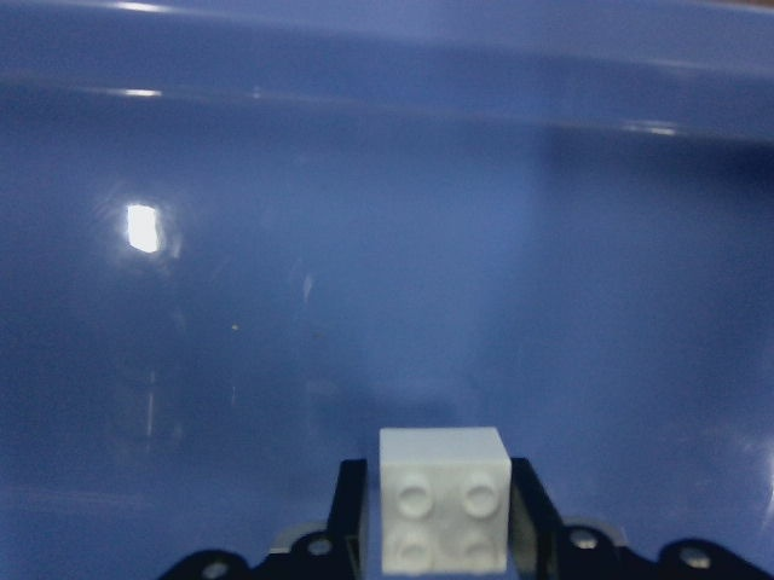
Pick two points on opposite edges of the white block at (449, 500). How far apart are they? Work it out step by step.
True size ≈ 3.2 cm
Endpoints: (381, 502), (508, 500)
Apparent size = √((508 - 381)² + (502 - 500)²) = 127 px
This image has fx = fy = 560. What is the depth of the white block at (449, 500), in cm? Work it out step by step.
Distance from the camera = focal length · true size / apparent size = 560 · 3.2 / 127 = 14.1 cm
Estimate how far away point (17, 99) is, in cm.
13.9
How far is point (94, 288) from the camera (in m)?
0.150
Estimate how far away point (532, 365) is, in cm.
16.3
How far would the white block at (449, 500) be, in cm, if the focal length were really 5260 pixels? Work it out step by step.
Distance from the camera = focal length · true size / apparent size = 5260 · 3.2 / 127 = 132.5 cm
